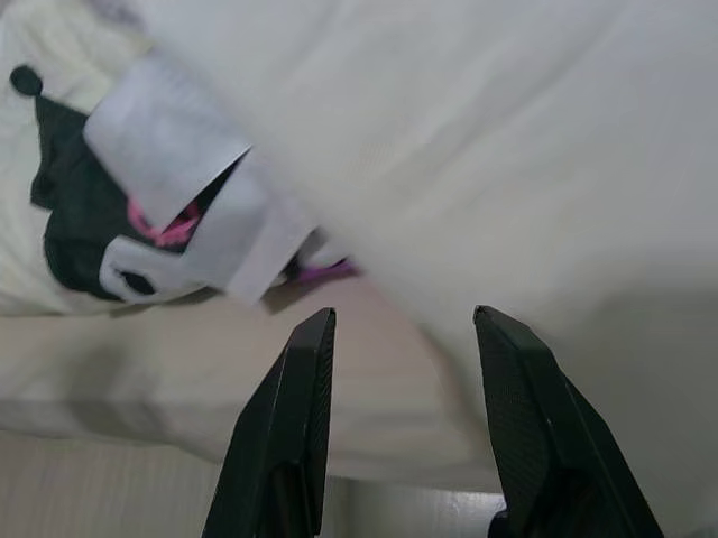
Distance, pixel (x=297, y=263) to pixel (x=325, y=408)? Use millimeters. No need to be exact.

The distance of pixel (x=297, y=263) from pixel (x=325, y=408) is about 169 millimeters.

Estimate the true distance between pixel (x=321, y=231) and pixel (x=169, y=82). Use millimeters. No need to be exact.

The distance separating pixel (x=321, y=231) and pixel (x=169, y=82) is roughly 117 millimeters.

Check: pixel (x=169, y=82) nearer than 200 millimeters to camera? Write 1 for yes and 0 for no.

0

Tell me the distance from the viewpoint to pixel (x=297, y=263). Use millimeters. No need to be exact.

From the lens, pixel (x=297, y=263) is about 255 millimeters away.

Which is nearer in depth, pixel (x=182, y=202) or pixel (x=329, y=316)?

In the comparison between pixel (x=182, y=202) and pixel (x=329, y=316), the closer to the camera is pixel (x=329, y=316).

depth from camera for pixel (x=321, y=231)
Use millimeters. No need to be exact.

The estimated depth of pixel (x=321, y=231) from the camera is 244 millimeters.

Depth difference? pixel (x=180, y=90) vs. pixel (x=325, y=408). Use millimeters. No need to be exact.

Pixel (x=180, y=90) is farther from the camera than pixel (x=325, y=408) by 158 millimeters.

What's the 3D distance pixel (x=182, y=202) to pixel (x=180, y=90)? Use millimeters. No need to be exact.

distance from pixel (x=182, y=202) to pixel (x=180, y=90) is roughly 61 millimeters

